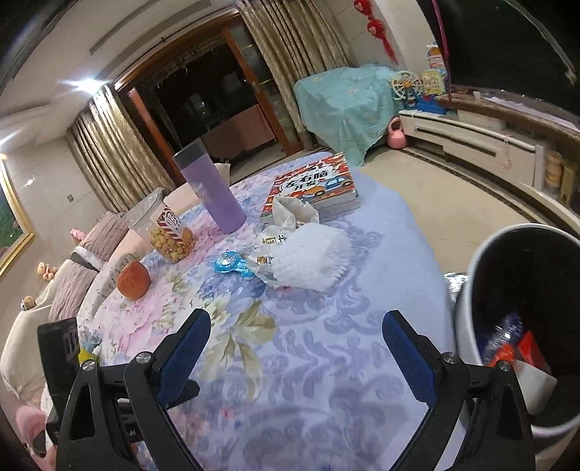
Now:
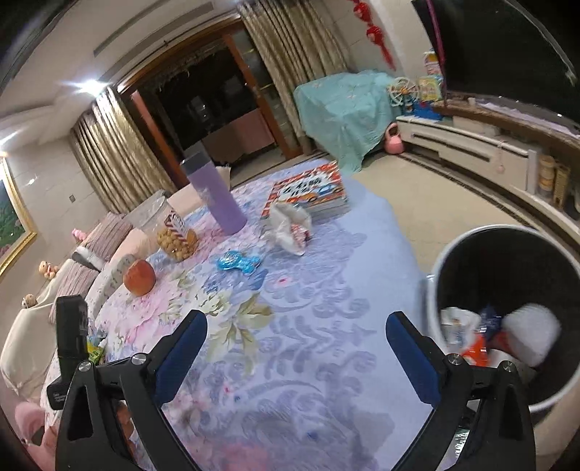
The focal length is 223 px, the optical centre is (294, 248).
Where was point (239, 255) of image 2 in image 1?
[237, 256]
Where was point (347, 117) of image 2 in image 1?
[348, 111]
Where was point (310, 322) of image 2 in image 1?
[321, 339]
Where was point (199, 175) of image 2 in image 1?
[193, 169]
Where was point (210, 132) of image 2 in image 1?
[209, 128]
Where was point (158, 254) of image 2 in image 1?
[153, 255]
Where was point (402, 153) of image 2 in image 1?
[406, 147]
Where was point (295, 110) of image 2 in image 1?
[295, 105]
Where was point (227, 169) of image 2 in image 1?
[227, 165]
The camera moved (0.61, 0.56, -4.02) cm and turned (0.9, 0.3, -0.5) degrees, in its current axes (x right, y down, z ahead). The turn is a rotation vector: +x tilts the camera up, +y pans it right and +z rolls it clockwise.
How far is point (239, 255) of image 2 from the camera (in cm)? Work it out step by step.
Match in image 1: (237, 256)
Lens distortion: small
Without the rotation = (237, 256) rotated by (-0.9, -0.3, 0.5) degrees = (236, 259)
Parallax in y = 259 - 255 = 4 px, too small to triangulate
Estimated depth ≈ 38.7 cm
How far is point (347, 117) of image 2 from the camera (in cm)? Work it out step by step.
Match in image 1: (348, 111)
Lens distortion: too large to triangulate
Estimated depth ≈ 147.0 cm
